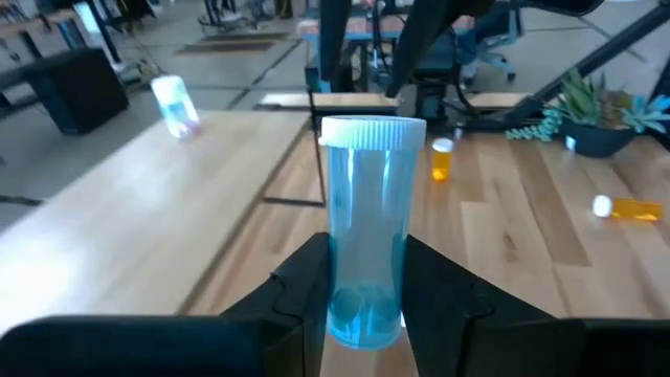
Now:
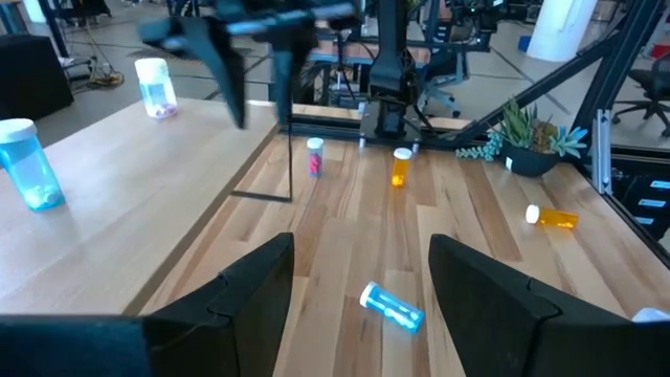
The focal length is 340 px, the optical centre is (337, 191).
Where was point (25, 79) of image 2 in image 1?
[87, 89]
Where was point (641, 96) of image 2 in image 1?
out of view
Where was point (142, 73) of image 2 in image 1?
[161, 94]
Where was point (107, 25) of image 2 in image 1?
[152, 27]
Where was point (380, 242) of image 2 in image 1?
hidden
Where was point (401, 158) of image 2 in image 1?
[441, 151]
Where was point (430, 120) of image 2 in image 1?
[475, 99]
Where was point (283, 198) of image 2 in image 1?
[315, 203]
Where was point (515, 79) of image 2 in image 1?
[581, 28]
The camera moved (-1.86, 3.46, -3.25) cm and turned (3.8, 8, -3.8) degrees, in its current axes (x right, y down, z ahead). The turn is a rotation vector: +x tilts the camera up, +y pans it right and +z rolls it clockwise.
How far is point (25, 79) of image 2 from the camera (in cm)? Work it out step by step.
Same point in image 1: (87, 89)
Lens distortion: small
With the camera's turn undone = (87, 89) rotated by (-3.8, -8, 3.8) degrees = (19, 83)
Disparity in x = 19 - 25 = -6 px, too small to triangulate
Depth ≈ 248.8 cm
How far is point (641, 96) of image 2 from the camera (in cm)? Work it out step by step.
Same point in image 1: out of view, so can't triangulate
Depth ≈ 347.5 cm
